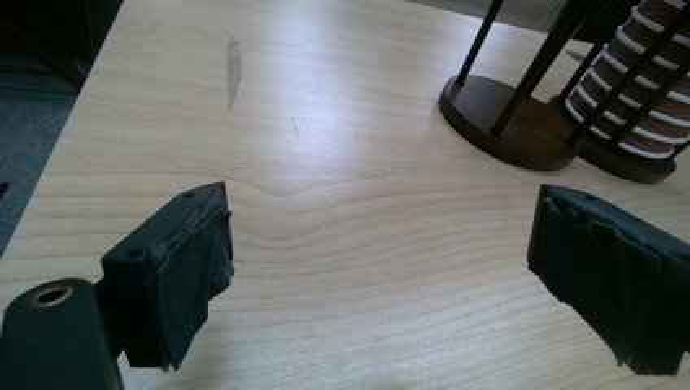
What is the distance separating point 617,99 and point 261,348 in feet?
0.933

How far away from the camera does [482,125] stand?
236 millimetres

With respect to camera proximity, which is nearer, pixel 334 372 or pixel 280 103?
pixel 334 372

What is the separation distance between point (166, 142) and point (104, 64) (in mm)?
74

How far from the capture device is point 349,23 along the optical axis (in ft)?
1.119

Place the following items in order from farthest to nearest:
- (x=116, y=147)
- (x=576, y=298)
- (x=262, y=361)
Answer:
(x=116, y=147), (x=262, y=361), (x=576, y=298)

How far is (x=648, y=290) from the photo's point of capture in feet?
0.210

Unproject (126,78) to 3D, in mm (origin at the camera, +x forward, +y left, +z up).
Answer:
(186, 116, 62)

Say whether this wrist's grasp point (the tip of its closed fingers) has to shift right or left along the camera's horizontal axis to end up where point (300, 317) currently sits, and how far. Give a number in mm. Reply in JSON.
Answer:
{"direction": "left", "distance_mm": 25}

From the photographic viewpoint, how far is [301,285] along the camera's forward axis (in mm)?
129

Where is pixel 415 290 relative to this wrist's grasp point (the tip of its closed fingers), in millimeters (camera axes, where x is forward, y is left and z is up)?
(28, -18, -32)

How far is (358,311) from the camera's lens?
127 mm

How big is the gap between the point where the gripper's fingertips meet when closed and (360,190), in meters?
0.062

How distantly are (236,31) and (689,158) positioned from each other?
0.420m

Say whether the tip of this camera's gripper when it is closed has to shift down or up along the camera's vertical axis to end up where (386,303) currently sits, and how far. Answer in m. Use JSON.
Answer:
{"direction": "down", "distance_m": 0.034}

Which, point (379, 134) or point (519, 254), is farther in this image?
point (379, 134)

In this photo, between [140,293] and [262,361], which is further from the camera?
[262,361]

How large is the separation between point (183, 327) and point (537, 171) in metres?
0.235

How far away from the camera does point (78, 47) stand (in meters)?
1.026

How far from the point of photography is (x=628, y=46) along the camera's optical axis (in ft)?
0.794

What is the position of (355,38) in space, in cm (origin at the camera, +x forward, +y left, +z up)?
(31.8, -1.1, 14.1)

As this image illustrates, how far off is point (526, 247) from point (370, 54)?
203 millimetres

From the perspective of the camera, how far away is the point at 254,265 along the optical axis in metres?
0.129

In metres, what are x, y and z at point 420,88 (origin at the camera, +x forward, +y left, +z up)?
(0.279, -0.061, 0.084)

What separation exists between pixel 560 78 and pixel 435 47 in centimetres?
16.0

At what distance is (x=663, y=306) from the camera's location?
0.062 meters

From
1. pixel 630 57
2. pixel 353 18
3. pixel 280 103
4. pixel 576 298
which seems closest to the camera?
pixel 576 298
